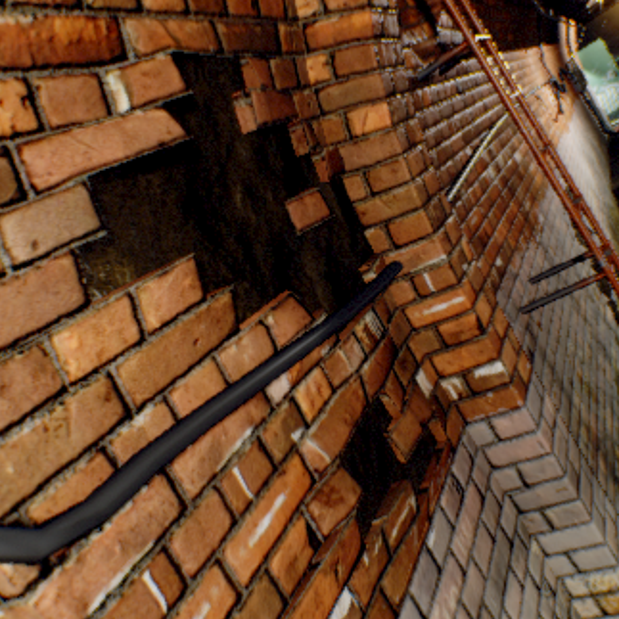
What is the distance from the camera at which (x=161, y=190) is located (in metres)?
1.18

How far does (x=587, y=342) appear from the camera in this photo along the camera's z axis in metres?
3.91

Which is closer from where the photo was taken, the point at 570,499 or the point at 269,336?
the point at 269,336

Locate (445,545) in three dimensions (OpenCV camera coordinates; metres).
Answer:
(0.37, 0.63, 1.68)

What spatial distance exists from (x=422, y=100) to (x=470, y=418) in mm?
1578

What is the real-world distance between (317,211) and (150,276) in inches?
26.9

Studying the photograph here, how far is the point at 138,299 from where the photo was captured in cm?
105

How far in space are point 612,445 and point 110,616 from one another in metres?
3.16

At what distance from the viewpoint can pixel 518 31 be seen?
6239mm

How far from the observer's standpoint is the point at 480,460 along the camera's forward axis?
204cm

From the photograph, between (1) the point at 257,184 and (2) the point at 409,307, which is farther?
(2) the point at 409,307

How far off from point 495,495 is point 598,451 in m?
1.41

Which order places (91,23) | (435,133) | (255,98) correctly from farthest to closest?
1. (435,133)
2. (255,98)
3. (91,23)

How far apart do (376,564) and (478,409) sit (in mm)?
767

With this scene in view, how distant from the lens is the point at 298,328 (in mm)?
1413

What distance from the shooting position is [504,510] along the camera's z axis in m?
2.03

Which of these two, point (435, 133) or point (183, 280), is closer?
point (183, 280)

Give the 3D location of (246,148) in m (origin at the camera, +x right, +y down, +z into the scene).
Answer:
(-0.15, -0.39, 1.45)

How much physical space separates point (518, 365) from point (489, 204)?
1.58 meters

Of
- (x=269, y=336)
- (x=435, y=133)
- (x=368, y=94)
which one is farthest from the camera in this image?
(x=435, y=133)

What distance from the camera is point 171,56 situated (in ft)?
3.86

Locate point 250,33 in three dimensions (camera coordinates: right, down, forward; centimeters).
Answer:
(-14, -69, 150)

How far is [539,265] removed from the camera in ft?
12.3
